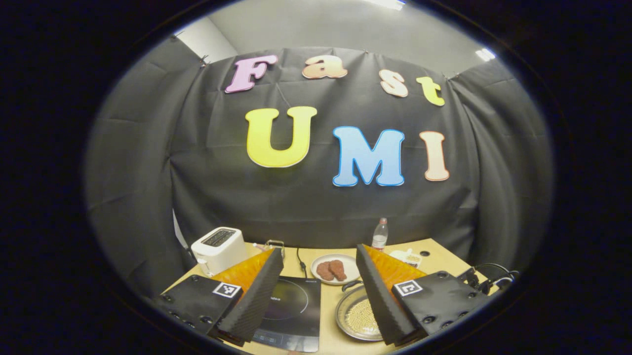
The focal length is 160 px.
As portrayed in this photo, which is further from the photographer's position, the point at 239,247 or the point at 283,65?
the point at 283,65

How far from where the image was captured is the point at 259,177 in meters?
0.68

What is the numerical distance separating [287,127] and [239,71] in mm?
612

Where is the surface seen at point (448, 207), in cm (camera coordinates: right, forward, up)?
(77.8, 66.4, -19.0)

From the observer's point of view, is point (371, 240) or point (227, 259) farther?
point (371, 240)

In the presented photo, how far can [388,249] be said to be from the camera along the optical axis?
65.7 cm

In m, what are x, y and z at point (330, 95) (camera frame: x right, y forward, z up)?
(0.071, 0.685, 0.471)

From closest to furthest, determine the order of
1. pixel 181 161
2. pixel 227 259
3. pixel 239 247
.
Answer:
pixel 227 259, pixel 239 247, pixel 181 161

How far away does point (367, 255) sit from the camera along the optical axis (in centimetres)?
12.0

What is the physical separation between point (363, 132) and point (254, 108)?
21.71 inches

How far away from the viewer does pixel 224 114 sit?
65.3cm

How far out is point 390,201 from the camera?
67.9 centimetres

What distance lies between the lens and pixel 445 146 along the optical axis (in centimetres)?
65.9

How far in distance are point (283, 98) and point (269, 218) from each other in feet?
2.23

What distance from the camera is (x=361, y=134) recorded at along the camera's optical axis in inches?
26.58

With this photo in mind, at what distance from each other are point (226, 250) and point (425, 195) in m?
0.92

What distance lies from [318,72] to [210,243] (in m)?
1.08

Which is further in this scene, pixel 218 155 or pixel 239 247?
pixel 218 155

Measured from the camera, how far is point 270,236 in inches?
28.79

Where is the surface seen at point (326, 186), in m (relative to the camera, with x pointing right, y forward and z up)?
(0.045, 0.686, -0.039)

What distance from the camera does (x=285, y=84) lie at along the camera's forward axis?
2.239 ft

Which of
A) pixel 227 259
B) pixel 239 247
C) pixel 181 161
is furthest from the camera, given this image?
pixel 181 161

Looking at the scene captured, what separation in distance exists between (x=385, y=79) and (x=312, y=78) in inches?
17.63
